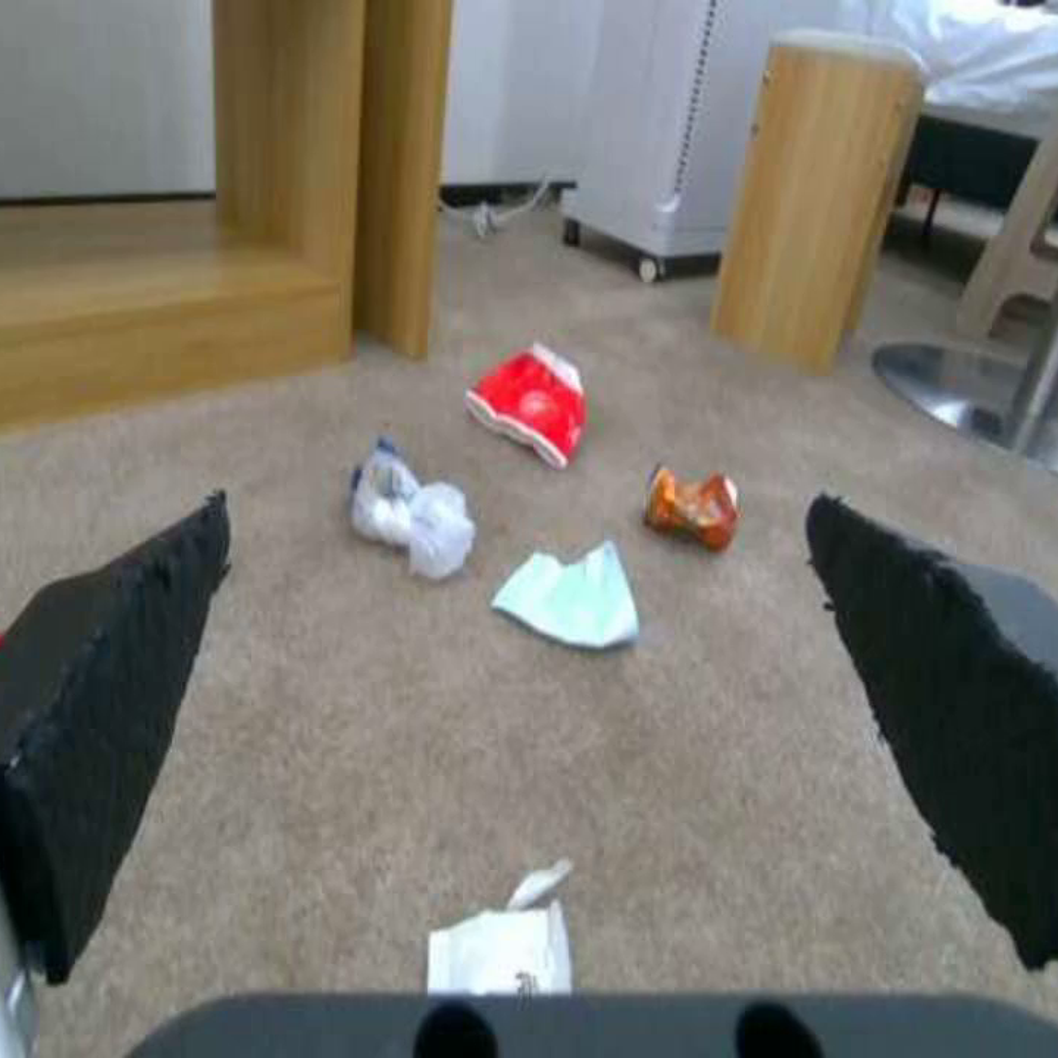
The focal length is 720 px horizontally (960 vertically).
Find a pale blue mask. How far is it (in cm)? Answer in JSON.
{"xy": [569, 595], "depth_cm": 63.8}
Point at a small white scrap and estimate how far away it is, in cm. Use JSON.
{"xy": [501, 942], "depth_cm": 39.9}
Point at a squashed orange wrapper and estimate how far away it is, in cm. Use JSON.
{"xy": [692, 506], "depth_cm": 75.0}
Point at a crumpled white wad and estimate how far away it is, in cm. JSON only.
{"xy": [413, 516], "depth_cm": 65.8}
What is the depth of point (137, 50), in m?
1.245
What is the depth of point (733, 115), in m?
1.546
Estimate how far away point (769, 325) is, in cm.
131.2
